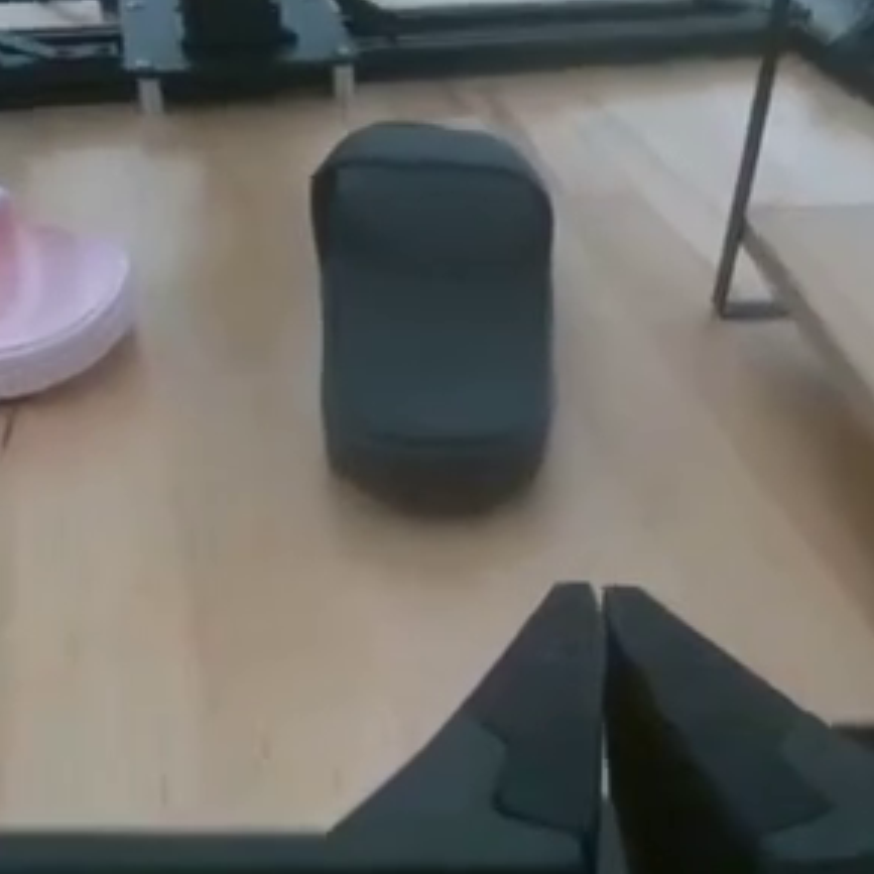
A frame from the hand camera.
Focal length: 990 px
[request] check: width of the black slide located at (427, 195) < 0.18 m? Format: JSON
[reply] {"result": true}
